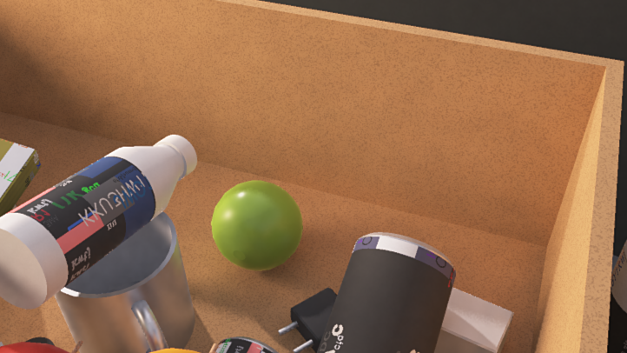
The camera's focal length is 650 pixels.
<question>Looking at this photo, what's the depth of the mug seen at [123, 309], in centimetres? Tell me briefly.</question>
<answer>Roughly 39.4 cm.</answer>
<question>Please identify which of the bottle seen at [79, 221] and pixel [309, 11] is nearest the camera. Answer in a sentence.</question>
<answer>The closer one is the bottle seen at [79, 221].</answer>
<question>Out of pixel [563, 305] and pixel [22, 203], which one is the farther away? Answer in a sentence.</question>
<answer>Pixel [22, 203], it's more distant.</answer>
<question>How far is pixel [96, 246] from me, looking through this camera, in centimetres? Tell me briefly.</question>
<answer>Looks like 35.9 cm.</answer>
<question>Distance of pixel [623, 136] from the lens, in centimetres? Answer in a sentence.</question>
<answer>I'd say 81.4 cm.</answer>
